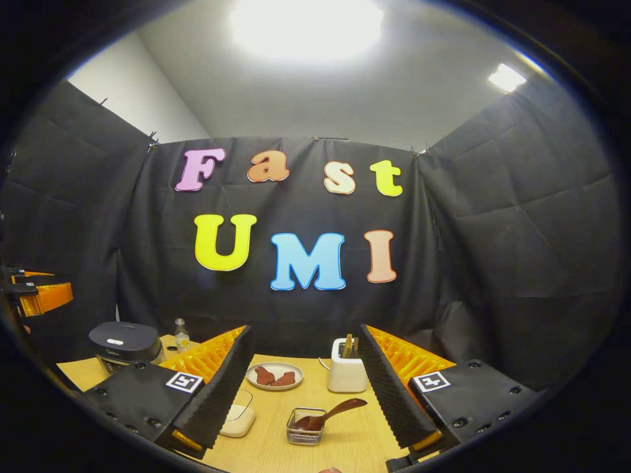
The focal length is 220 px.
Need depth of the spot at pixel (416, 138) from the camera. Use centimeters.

259.1 centimeters

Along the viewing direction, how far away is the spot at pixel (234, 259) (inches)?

38.6 inches

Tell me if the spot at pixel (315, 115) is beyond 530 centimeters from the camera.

Nope

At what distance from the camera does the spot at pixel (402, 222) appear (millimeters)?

1156 millimeters

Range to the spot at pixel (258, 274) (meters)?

1.000 meters

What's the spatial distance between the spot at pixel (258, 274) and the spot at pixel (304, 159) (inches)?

31.7 inches

